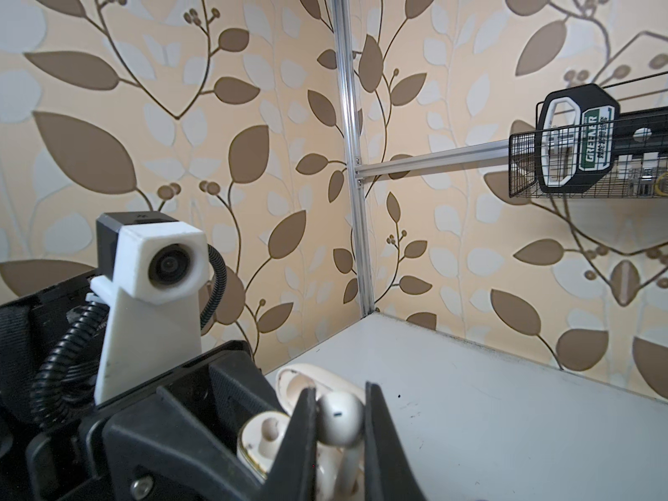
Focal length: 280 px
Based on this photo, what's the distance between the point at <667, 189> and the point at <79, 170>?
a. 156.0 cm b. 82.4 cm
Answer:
b
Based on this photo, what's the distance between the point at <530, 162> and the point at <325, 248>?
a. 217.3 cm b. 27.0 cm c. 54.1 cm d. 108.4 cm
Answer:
c
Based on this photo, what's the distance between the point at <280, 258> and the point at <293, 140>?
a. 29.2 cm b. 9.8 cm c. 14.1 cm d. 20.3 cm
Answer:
a
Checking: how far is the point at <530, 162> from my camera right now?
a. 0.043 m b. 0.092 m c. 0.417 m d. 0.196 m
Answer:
c
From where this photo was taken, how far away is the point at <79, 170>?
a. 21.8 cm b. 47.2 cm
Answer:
b
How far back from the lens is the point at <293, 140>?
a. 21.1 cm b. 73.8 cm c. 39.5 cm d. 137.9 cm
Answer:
b
